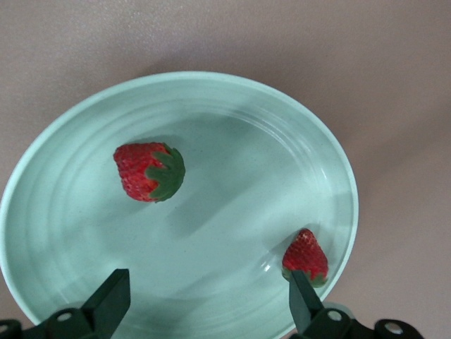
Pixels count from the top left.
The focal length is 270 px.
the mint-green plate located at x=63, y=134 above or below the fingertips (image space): above
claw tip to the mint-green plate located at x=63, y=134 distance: 11 cm
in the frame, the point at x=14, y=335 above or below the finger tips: below
